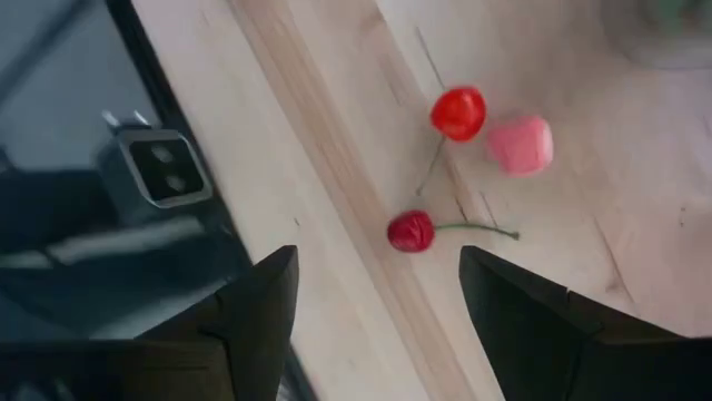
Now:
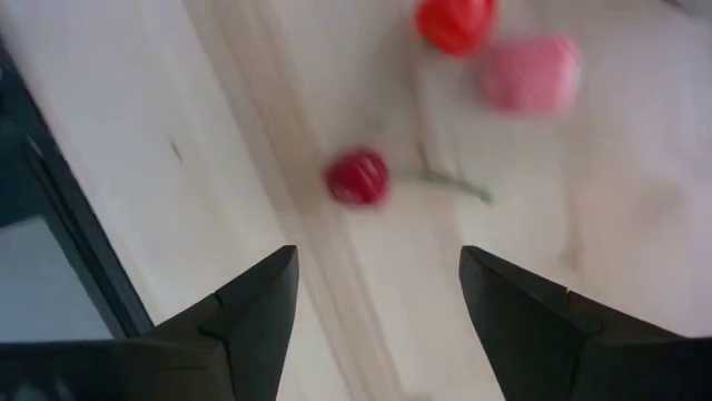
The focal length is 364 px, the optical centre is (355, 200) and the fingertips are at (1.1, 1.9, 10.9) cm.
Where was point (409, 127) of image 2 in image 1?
[449, 191]
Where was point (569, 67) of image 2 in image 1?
[543, 136]
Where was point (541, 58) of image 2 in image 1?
[520, 135]
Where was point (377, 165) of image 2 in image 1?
[423, 221]
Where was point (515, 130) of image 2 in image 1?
[526, 184]
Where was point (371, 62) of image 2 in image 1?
[412, 151]
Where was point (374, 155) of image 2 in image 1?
[419, 214]
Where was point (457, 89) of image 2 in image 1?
[477, 160]
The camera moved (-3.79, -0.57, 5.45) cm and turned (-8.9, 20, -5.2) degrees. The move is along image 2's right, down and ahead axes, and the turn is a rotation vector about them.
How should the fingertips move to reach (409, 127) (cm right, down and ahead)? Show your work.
In image 1: (449, 191)
Lens distortion: small
With the camera's turn undone = (449, 191) rotated by (8.9, -20, 5.2) degrees = (323, 137)
Parallax in x = 323 − 409 = -86 px
Pixels from centre = 323 − 355 = -32 px
Depth = (focal length × move right − pixels from centre × move ahead) ÷ parallax = (364 × (-3.79) − (-32) × 5.45) ÷ (-86) = (-1379.56 − (-174.4)) ÷ (-86) = -1205.16 ÷ (-86) = 14.0 cm
Right of the camera = (x − centre x) × depth ÷ focal length = (409 − 355) × 14.0 ÷ 364 = 2.1 cm
Down from the camera = (y − centre y) × depth ÷ focal length = (127 − 200) × 14.0 ÷ 364 = -2.8 cm
From the fingertips = (right, down, depth) − fingertips = (2.1, -2.8, 14.0) − (1.1, 1.9, 10.9) = (1.0, -4.7, 3.1) cm
Would the fingertips close on that exact spot? no
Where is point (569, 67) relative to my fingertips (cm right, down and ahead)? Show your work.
In image 1: (543, 136)
Lens distortion: small
With the camera's turn undone = (543, 136) rotated by (8.9, -20, 5.2) degrees = (412, 96)
Parallax in x = 412 − 569 = -157 px
Pixels from centre = 412 − 355 = 57 px
Depth = (focal length × move right − pixels from centre × move ahead) ÷ parallax = (364 × (-3.79) − 57 × 5.45) ÷ (-157) = (-1379.56 − 310.65) ÷ (-157) = -1690.21 ÷ (-157) = 10.8 cm
Right of the camera = (x − centre x) × depth ÷ focal length = (569 − 355) × 10.8 ÷ 364 = 6.3 cm
Down from the camera = (y − centre y) × depth ÷ focal length = (67 − 200) × 10.8 ÷ 364 = -3.9 cm
From the fingertips = (right, down, depth) − fingertips = (6.3, -3.9, 10.8) − (1.1, 1.9, 10.9) = (5.2, -5.8, -0.1) cm
Would the fingertips close on that exact spot? no
